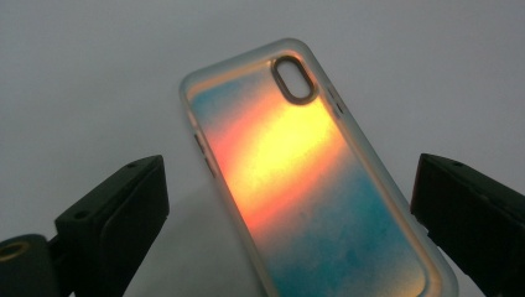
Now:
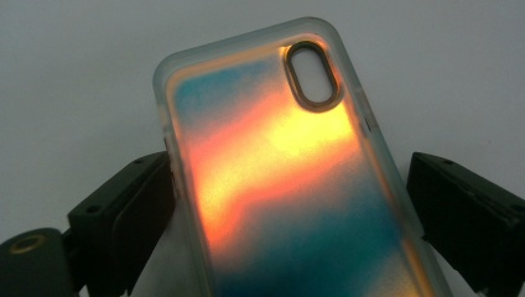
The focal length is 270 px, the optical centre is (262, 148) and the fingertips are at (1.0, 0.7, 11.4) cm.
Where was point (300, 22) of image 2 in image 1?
[281, 43]
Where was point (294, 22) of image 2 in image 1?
[276, 43]
